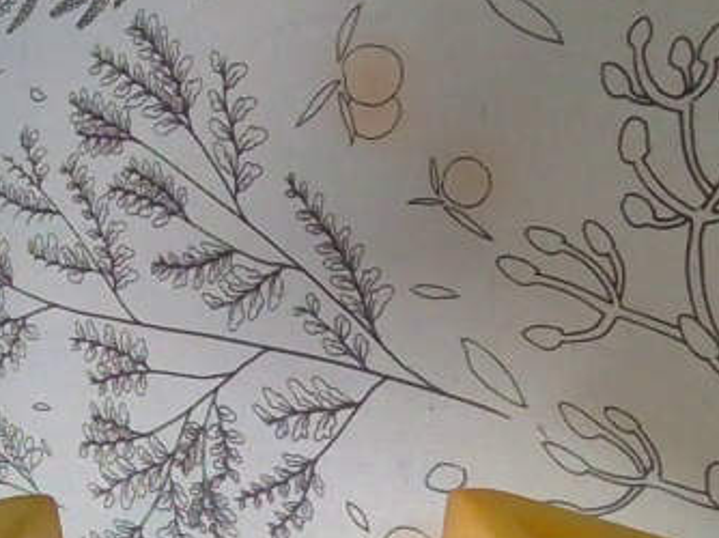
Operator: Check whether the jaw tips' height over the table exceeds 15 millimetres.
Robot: yes
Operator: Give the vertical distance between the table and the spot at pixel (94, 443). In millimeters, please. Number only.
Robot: 0
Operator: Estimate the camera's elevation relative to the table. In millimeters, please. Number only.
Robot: 110
